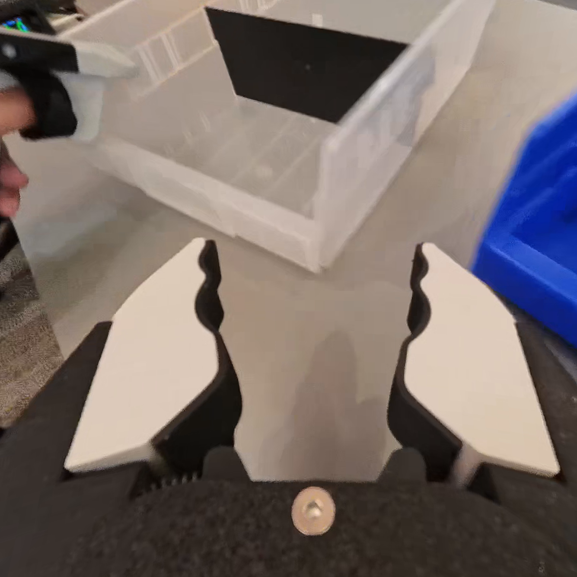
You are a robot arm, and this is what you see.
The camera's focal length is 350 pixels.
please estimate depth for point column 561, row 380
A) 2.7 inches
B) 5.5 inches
A
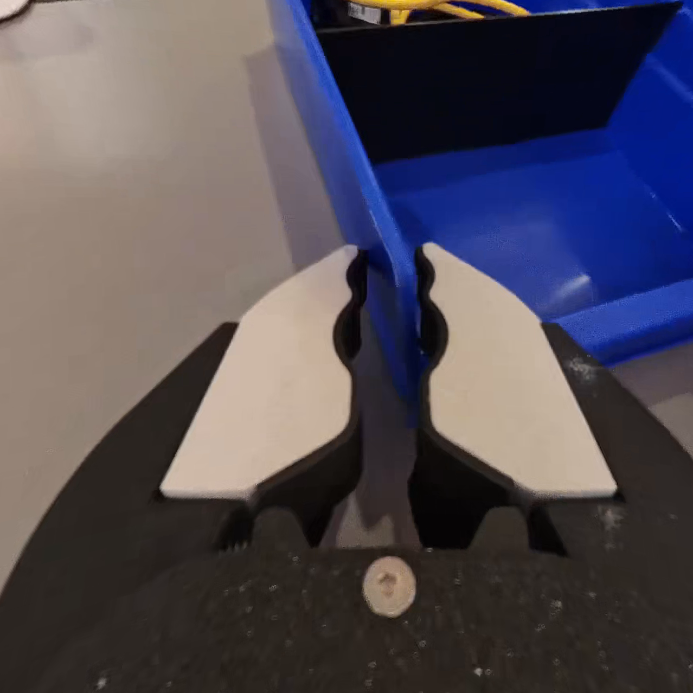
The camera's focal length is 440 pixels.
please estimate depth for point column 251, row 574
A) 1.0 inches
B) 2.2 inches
B
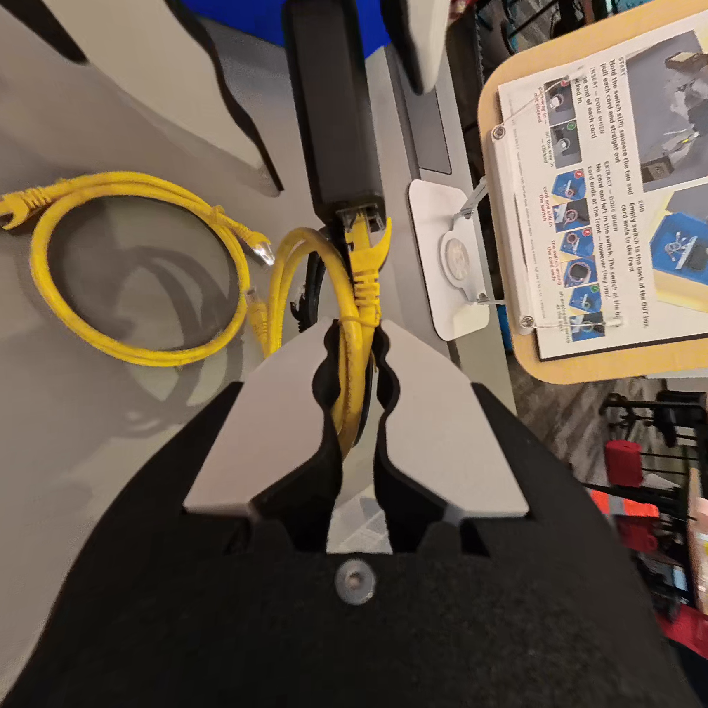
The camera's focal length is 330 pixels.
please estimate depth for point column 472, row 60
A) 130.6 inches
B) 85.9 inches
B
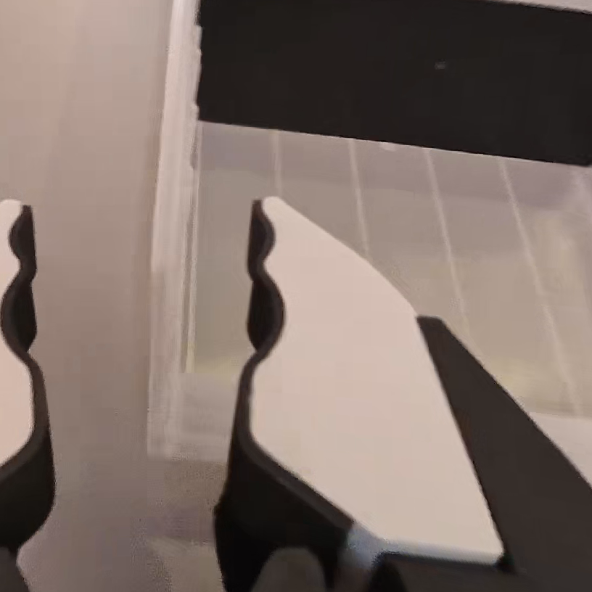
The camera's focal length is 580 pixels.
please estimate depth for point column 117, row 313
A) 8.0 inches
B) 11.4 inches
A
